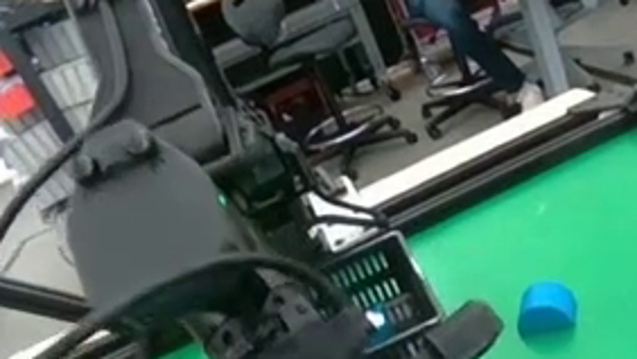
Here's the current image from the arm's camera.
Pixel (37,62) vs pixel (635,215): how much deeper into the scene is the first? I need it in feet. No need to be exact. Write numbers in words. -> seven feet
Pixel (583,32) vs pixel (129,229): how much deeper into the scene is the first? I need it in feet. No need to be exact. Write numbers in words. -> eleven feet
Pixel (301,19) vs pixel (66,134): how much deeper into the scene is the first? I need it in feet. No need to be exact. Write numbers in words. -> four feet
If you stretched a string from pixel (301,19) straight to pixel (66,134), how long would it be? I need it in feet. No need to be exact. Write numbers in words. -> five feet
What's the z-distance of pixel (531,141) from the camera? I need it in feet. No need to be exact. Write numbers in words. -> two feet
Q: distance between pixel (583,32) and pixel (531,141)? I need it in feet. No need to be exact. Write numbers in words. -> eleven feet
